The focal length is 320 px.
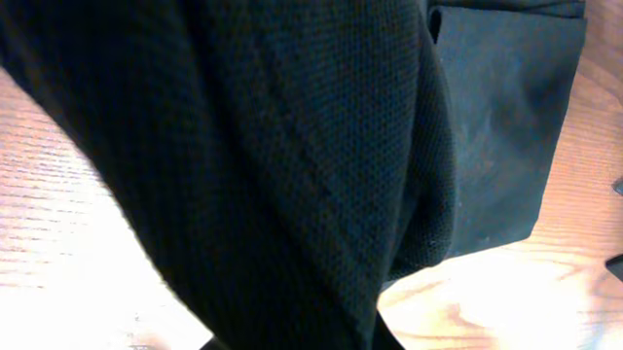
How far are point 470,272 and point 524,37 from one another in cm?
21.3

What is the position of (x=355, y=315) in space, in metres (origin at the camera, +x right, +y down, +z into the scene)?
(0.009, 0.029, 0.065)

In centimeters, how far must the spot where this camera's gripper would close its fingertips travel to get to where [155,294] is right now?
15.5

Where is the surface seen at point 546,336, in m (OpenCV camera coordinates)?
(0.295, 0.204, 0.395)

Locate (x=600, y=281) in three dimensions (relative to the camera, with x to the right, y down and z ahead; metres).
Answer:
(0.370, 0.137, 0.404)

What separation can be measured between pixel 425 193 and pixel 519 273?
325 millimetres

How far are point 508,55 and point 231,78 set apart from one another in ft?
0.759

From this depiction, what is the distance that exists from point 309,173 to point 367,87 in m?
0.024

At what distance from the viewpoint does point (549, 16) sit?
0.229m

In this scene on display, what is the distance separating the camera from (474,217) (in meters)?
0.251

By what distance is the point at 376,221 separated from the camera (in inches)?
2.86

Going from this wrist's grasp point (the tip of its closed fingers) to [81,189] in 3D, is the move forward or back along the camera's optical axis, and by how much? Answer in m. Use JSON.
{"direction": "forward", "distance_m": 0.078}

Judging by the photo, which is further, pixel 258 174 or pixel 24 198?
pixel 24 198

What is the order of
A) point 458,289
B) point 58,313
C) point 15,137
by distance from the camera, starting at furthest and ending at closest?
point 458,289
point 58,313
point 15,137

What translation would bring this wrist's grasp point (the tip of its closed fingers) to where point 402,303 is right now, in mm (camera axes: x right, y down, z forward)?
(82, 83, 193)

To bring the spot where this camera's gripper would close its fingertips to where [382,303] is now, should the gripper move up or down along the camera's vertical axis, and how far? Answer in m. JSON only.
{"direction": "down", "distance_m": 0.079}

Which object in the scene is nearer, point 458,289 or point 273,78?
point 273,78

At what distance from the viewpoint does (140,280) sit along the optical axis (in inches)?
7.80

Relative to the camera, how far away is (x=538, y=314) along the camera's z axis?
1.231ft

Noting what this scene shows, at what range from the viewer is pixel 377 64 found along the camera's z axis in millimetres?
72

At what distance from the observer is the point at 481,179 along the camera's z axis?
0.240 metres

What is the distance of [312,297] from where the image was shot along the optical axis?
0.066 m

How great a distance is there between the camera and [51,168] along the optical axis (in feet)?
0.542

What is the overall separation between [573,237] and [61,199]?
476mm

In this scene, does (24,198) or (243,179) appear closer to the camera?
(243,179)

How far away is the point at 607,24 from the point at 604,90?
6.2 cm

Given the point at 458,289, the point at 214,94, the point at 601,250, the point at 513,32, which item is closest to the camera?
the point at 214,94
